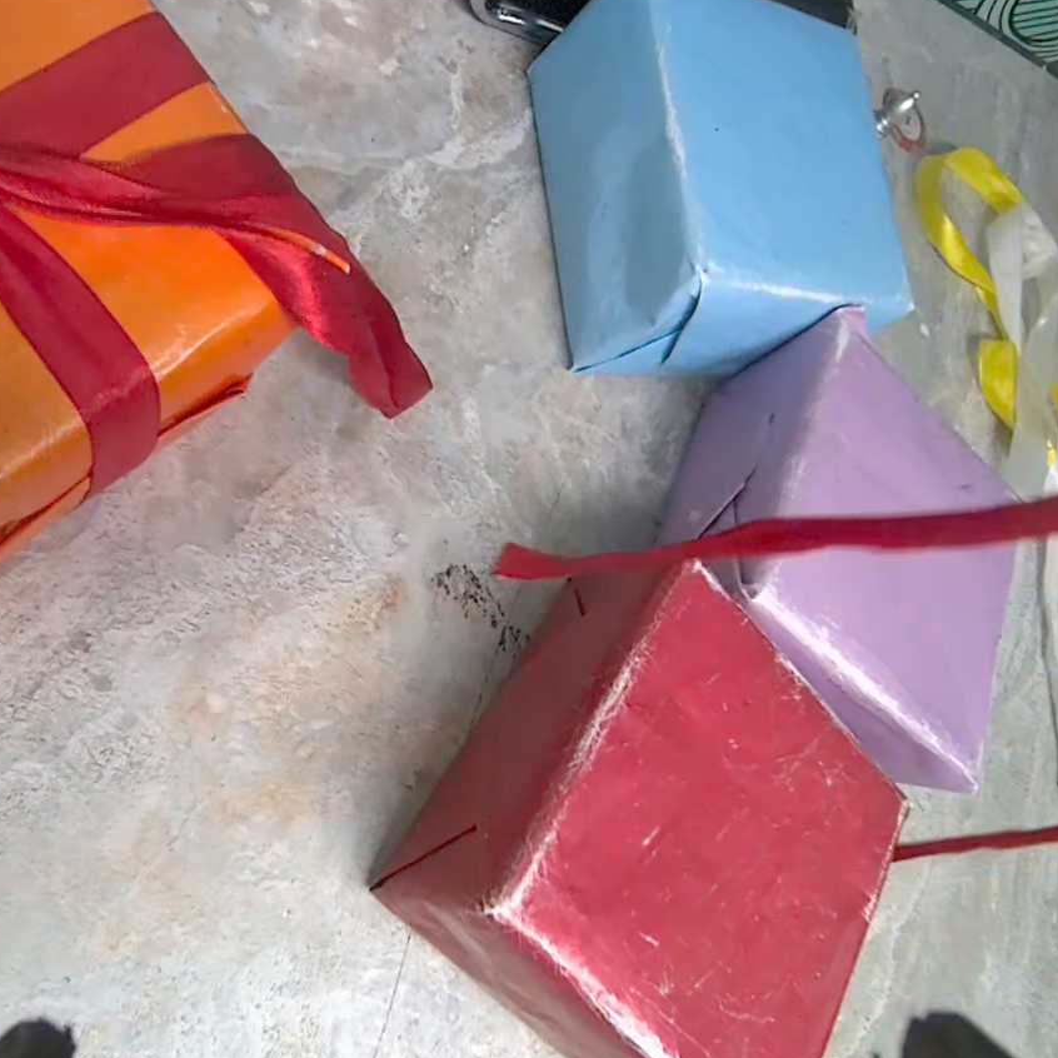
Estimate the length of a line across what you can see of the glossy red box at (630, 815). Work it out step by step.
Real size ≈ 14.4 cm
Opposite edges: (480, 719), (856, 960)
Apparent size = sqrt((856 - 480)^2 + (960 - 719)^2) = 447 px
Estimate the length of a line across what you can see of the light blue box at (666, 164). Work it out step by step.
Real size ≈ 14.6 cm
Opposite edges: (546, 183), (874, 132)
Apparent size = sqrt((874 - 546)^2 + (183 - 132)^2) = 332 px
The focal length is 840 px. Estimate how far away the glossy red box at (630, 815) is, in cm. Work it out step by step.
Depth = focal length * real size / apparent size = 840 * 14.4 / 447 = 27.1 cm
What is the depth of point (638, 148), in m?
0.325
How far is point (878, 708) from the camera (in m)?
0.312
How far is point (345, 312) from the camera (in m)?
0.234
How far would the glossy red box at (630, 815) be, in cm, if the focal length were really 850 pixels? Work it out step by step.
Depth = focal length * real size / apparent size = 850 * 14.4 / 447 = 27.4 cm
